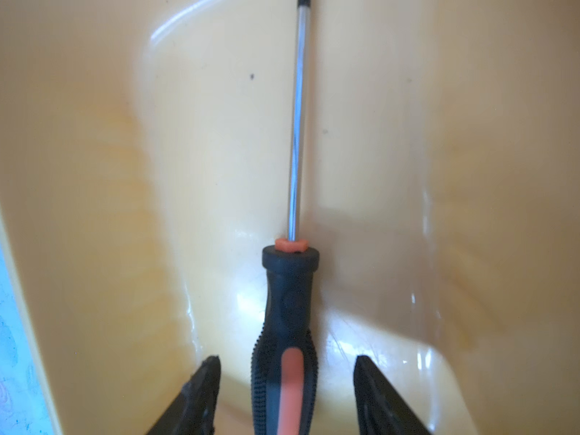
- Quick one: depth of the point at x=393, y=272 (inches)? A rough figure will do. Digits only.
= 4
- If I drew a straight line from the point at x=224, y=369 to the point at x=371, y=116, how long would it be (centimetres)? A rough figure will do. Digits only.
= 15
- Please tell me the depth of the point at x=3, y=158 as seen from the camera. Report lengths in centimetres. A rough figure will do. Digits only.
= 9
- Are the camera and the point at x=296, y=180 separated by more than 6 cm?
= yes
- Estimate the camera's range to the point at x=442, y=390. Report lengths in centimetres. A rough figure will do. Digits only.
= 11
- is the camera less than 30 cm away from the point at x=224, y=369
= yes
